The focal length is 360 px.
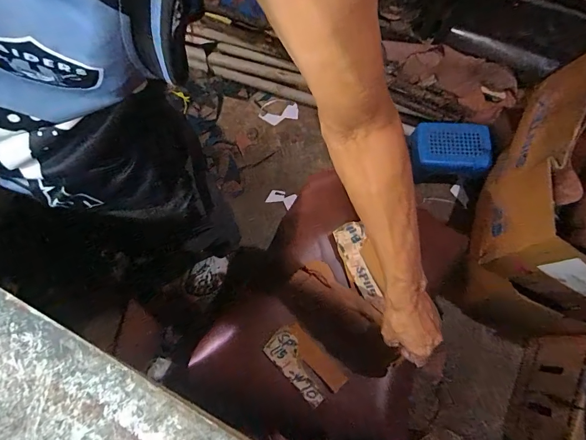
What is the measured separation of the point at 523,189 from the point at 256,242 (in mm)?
826

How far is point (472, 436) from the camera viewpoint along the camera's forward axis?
109.7 centimetres

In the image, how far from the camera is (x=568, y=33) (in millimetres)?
1089

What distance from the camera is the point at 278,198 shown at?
133.3 centimetres

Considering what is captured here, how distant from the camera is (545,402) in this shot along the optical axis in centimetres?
98.7

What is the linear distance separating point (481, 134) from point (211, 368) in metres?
1.19

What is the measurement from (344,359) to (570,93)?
88.1 centimetres

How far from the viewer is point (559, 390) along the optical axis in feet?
3.15

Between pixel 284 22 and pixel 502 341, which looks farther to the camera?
pixel 502 341

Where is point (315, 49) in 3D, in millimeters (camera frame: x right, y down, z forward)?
(14, -108, 226)

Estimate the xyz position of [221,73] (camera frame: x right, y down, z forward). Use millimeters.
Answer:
(-287, -586, 1429)

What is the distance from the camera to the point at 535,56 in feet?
3.82

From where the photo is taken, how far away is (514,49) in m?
1.20

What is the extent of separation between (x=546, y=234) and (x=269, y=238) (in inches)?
32.26

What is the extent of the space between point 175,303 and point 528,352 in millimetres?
1089

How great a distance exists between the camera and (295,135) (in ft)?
4.64

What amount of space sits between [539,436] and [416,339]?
839 millimetres

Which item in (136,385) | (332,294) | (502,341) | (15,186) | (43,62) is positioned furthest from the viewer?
(502,341)

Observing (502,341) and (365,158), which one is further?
(502,341)

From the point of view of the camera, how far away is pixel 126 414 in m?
0.33

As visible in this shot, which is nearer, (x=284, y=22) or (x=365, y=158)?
(x=284, y=22)

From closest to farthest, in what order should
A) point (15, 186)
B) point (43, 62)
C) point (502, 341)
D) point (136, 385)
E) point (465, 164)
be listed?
point (43, 62)
point (136, 385)
point (15, 186)
point (502, 341)
point (465, 164)

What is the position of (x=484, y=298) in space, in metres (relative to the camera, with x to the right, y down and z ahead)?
(0.649, 0.264, 1.212)
